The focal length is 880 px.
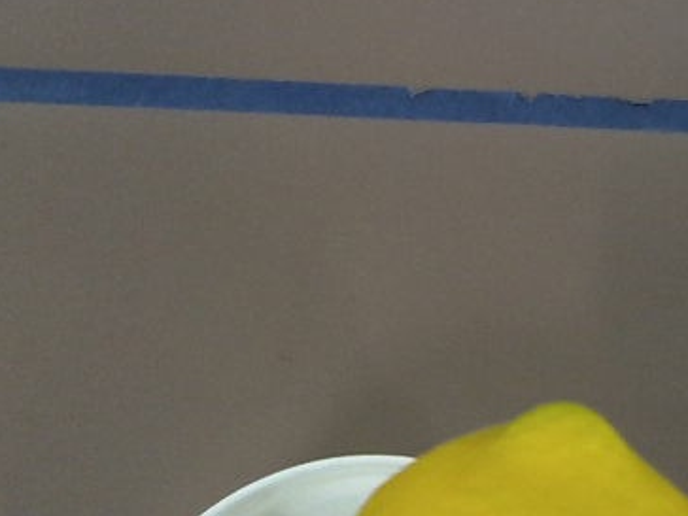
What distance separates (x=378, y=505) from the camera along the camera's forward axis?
165 millimetres

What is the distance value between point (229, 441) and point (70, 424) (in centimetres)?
4.1

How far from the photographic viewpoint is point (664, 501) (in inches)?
6.21

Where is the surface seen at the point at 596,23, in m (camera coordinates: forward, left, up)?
(0.243, -0.072, 0.067)

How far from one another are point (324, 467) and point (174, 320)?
0.235 ft

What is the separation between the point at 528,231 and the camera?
240 mm

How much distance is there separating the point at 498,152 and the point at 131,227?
102mm

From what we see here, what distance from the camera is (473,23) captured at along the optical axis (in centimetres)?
24.5

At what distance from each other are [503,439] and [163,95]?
139mm

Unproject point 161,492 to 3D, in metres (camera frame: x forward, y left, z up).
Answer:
(0.240, 0.047, -0.060)

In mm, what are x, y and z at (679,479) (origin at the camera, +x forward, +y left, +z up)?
(233, -90, -60)

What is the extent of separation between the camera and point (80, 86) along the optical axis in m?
0.248

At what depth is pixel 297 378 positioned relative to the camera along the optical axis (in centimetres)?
24.0

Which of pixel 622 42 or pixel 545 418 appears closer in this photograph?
pixel 545 418

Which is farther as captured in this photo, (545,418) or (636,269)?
(636,269)

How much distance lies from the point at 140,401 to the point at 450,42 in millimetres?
129

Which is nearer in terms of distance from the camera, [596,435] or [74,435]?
[596,435]

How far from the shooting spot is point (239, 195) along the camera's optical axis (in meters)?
0.244

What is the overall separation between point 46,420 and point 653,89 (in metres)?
0.187

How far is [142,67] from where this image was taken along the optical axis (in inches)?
9.76

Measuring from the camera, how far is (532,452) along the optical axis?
159mm
